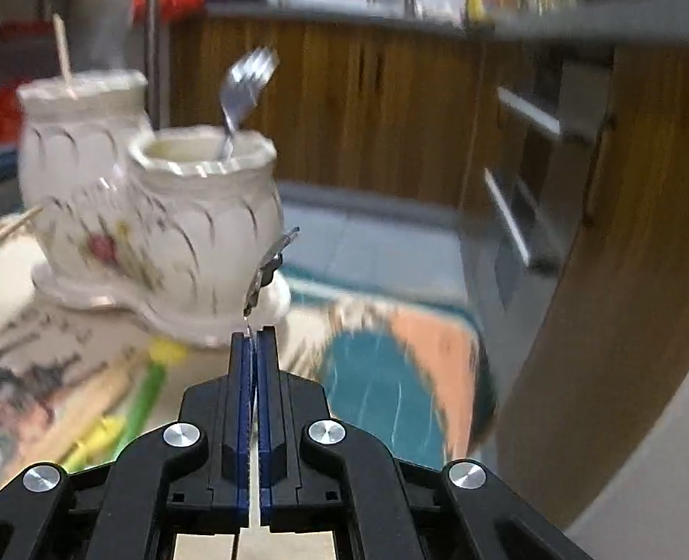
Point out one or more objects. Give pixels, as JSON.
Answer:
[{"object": "thin metal utensil", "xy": [269, 265]}]

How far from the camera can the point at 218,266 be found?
22.2cm

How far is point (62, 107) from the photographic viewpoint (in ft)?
0.630

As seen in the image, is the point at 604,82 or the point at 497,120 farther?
the point at 497,120

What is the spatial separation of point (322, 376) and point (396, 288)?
110.8 cm

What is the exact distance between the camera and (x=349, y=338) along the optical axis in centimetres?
29.4

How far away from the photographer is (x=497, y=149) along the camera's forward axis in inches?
45.37

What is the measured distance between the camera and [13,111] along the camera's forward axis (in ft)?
1.913

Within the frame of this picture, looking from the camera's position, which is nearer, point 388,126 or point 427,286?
point 427,286

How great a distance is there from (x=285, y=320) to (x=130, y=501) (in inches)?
9.60

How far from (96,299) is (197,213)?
10.6 cm

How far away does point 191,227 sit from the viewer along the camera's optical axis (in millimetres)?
210

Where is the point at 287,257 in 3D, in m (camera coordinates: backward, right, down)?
(-1.431, -0.180, -0.071)

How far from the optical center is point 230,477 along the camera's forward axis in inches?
2.96

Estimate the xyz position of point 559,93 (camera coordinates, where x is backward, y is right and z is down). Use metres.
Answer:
(-0.674, 0.389, -0.305)

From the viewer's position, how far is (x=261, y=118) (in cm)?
161.6

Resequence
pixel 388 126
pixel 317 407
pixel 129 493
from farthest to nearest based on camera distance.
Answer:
pixel 388 126
pixel 317 407
pixel 129 493

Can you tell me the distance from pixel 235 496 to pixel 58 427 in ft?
0.574
